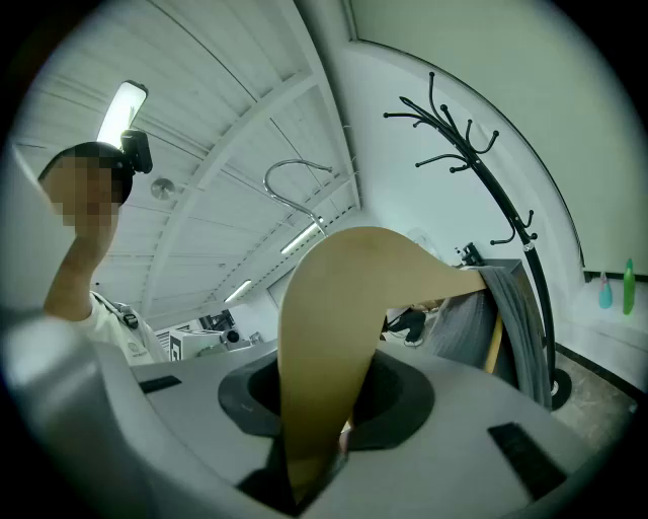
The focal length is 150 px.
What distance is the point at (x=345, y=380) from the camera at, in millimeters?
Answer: 68 millimeters
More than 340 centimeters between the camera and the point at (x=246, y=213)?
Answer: no
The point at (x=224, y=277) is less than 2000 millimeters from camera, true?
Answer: no
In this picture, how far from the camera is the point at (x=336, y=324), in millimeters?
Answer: 70 millimeters
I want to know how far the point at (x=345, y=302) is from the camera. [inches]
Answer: 2.8 inches
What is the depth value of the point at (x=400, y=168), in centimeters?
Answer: 136.8 centimeters
